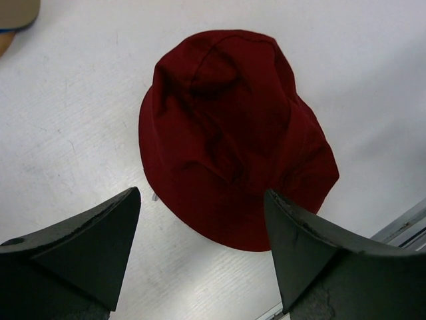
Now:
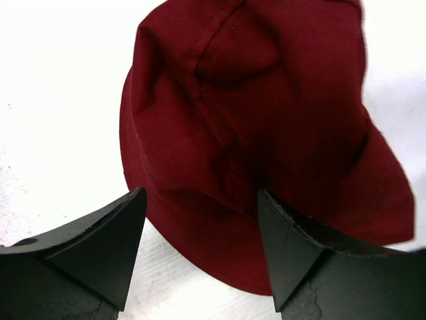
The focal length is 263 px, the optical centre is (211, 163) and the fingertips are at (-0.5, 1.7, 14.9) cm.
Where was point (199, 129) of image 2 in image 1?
[196, 124]
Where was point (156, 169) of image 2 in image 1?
[169, 154]
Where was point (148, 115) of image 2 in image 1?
[163, 118]
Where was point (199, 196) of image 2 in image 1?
[200, 170]
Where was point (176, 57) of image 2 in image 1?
[179, 82]
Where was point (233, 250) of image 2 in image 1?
[230, 218]
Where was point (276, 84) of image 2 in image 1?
[239, 93]
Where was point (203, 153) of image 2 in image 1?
[200, 138]
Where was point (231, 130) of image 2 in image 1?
[217, 126]
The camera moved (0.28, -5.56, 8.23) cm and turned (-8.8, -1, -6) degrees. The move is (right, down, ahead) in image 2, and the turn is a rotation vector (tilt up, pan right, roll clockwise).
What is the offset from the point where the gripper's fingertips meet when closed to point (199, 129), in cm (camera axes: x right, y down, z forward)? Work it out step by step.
In image 1: (196, 124)
Lens distortion: small
Corrected for the turn = (196, 124) rotated by (8.8, 1, 6) degrees = (207, 80)
Parallax in y = 80 − 129 = -49 px
Pixels from centre = 80 − 163 = -83 px
Depth = (focal length × move down − pixels from centre × move ahead) ÷ parallax = (263 × (-5.56) − (-83) × 8.23) ÷ (-49) = (-1462.28 − (-683.09)) ÷ (-49) = -779.19 ÷ (-49) = 15.9 cm
Right of the camera = (x − centre x) × depth ÷ focal length = (199 − 211) × 15.9 ÷ 263 = -0.7 cm
Down from the camera = (y − centre y) × depth ÷ focal length = (129 − 163) × 15.9 ÷ 263 = -2.1 cm
From the fingertips = (right, down, depth) − fingertips = (-0.7, -2.1, 15.9) − (-0.5, 1.7, 14.9) = (-0.2, -3.8, 1.0) cm
If I closed now, would that point be between the fingertips? no
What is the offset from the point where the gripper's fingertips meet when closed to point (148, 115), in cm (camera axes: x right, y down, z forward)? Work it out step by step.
In image 1: (163, 118)
Lens distortion: small
Corrected for the turn = (163, 118) rotated by (8.8, 1, 6) degrees = (173, 70)
Parallax in y = 70 − 115 = -45 px
Pixels from centre = 70 − 163 = -93 px
Depth = (focal length × move down − pixels from centre × move ahead) ÷ parallax = (263 × (-5.56) − (-93) × 8.23) ÷ (-45) = (-1462.28 − (-765.39)) ÷ (-45) = -696.89 ÷ (-45) = 15.5 cm
Right of the camera = (x − centre x) × depth ÷ focal length = (148 − 211) × 15.5 ÷ 263 = -3.7 cm
Down from the camera = (y − centre y) × depth ÷ focal length = (115 − 163) × 15.5 ÷ 263 = -2.8 cm
From the fingertips = (right, down, depth) − fingertips = (-3.7, -2.8, 15.5) − (-0.5, 1.7, 14.9) = (-3.2, -4.5, 0.6) cm
If I closed now, would that point be between the fingertips? no
